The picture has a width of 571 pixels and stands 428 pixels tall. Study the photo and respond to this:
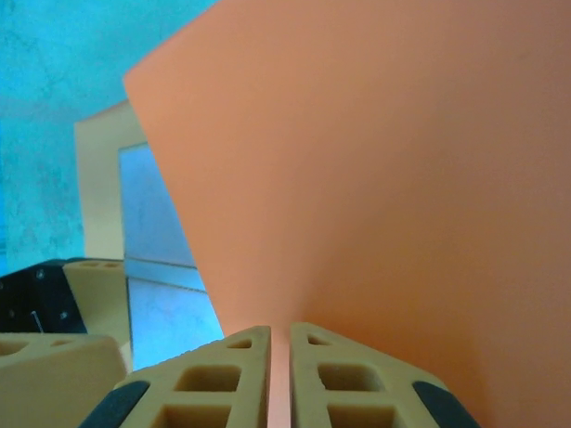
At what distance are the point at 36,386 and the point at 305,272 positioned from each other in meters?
0.074

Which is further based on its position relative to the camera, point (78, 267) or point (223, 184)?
point (78, 267)

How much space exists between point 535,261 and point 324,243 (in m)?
0.045

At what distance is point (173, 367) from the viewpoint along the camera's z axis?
69 millimetres

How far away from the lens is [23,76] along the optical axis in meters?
0.451

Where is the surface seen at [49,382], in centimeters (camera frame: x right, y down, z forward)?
(-6.0, 4.3, 9.2)

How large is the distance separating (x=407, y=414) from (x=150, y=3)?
1.010 ft

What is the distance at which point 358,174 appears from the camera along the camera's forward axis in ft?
0.306

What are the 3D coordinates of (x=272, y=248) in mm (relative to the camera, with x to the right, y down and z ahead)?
(-4, 10, 104)

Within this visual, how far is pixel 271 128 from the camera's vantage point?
0.106m

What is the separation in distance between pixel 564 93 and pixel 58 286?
0.745 ft

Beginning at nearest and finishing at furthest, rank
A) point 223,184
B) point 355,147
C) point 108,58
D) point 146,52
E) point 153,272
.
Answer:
point 355,147
point 223,184
point 153,272
point 146,52
point 108,58

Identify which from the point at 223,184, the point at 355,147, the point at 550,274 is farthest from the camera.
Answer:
the point at 223,184

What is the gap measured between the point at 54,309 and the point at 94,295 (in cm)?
2.3

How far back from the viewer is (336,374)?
7.3cm

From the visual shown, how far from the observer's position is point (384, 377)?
67 millimetres

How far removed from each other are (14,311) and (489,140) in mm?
211

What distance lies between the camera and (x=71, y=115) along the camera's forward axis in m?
0.368

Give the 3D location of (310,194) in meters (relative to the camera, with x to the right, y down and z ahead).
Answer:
(0.007, -0.005, 0.097)

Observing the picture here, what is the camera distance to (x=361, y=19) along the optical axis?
9.1cm

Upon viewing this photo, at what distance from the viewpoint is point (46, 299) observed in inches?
7.73

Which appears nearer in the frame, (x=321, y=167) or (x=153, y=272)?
(x=321, y=167)

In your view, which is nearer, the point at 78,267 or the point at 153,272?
the point at 153,272
